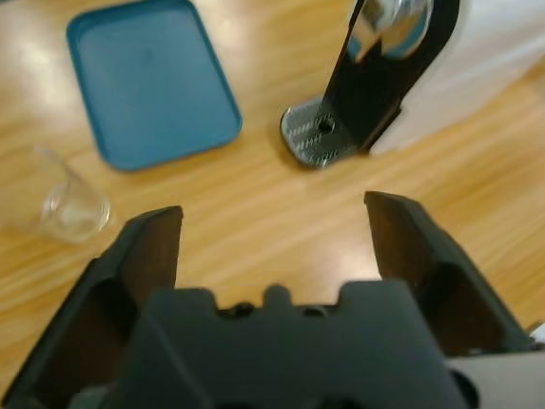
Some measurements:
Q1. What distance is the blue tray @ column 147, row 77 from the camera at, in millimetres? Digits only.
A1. 369

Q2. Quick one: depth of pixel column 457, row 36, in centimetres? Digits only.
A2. 19.4

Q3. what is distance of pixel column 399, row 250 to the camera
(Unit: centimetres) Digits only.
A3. 9.6

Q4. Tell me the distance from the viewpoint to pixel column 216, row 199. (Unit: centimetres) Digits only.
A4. 33.1

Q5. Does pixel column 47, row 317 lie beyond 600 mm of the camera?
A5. No.

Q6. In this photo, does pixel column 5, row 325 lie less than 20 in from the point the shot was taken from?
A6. Yes.

